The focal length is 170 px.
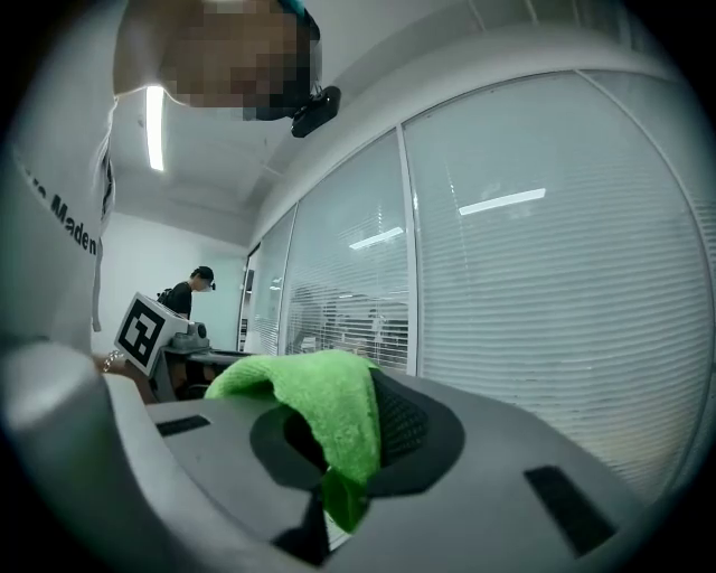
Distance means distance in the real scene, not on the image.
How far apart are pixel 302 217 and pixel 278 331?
37.78 inches

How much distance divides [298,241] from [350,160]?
0.715 m

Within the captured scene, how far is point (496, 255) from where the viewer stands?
1.317ft

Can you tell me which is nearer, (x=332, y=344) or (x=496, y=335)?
(x=496, y=335)

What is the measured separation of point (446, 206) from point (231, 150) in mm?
3001

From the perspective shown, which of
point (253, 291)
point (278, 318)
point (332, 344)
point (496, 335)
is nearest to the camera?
point (496, 335)

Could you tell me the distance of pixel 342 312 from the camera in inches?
31.05

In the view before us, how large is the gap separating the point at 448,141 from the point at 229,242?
3.440 meters

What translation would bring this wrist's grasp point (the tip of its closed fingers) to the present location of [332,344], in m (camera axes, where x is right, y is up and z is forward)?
(-0.131, -0.229, 0.696)

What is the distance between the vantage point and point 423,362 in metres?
0.497

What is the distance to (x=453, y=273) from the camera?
0.482m

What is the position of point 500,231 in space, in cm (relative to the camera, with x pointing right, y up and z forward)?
(40.4, 16.2, 39.6)

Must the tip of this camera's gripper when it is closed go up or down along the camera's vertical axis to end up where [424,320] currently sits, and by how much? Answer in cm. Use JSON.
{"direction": "down", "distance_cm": 5.6}

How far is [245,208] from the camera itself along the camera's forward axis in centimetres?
281.9

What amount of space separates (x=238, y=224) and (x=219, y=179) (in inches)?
35.52

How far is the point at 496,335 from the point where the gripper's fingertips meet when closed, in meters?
0.460

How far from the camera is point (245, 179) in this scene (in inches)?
89.05

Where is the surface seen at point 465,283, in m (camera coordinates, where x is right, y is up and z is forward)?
(0.309, 0.009, 0.452)

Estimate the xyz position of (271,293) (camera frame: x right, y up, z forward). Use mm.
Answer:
(-847, -66, 1490)

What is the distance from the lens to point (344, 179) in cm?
100.3

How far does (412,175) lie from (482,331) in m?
0.663

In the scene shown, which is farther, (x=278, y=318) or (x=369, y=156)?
(x=278, y=318)

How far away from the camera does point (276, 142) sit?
1694mm

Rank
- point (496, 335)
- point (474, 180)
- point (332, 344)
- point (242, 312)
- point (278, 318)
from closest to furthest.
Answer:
point (496, 335), point (474, 180), point (332, 344), point (278, 318), point (242, 312)

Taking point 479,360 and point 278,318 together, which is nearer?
point 479,360

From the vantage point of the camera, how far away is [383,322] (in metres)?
0.624

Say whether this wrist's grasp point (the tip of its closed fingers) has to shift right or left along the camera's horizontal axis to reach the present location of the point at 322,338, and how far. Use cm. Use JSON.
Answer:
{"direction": "left", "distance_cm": 19.5}
